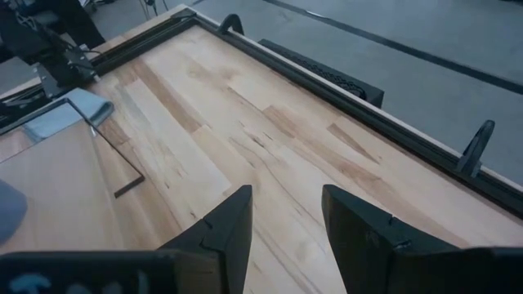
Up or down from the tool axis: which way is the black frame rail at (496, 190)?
Down.
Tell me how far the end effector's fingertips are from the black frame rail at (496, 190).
35.0 centimetres.
